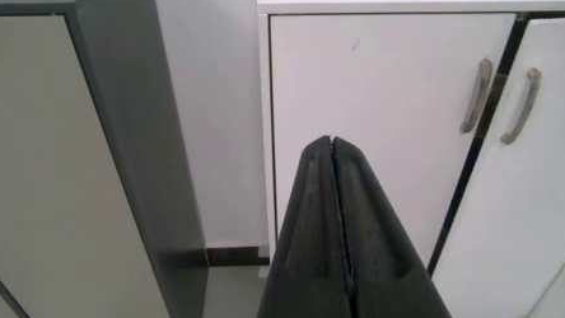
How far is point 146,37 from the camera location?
0.590 metres

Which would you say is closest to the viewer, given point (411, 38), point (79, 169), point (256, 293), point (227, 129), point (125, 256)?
point (411, 38)

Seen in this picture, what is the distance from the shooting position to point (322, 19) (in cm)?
38.4

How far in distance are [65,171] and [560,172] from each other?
59.8 centimetres

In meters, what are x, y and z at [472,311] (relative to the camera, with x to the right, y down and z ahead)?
(0.341, 0.274, 0.738)

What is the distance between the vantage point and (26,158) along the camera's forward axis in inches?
18.83

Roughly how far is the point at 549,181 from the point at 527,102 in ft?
0.471

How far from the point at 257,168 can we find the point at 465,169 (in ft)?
1.422

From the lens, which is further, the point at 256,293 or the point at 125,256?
the point at 256,293

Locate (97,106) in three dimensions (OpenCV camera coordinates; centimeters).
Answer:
(-18.8, -5.3, 43.6)

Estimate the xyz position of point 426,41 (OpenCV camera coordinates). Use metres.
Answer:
(0.138, -0.113, 0.402)

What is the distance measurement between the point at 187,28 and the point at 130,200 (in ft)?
0.971

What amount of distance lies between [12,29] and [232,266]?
2.516 feet

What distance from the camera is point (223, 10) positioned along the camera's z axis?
2.137ft

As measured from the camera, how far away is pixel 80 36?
0.391m

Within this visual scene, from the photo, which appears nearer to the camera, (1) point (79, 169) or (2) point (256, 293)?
(1) point (79, 169)

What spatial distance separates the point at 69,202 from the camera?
0.524 m

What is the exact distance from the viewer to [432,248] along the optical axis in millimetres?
618

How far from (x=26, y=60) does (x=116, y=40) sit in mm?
97

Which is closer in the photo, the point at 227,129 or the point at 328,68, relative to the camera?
the point at 328,68

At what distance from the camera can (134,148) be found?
20.56 inches

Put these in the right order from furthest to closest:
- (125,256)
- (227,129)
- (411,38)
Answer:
(227,129)
(125,256)
(411,38)

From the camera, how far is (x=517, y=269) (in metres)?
0.653
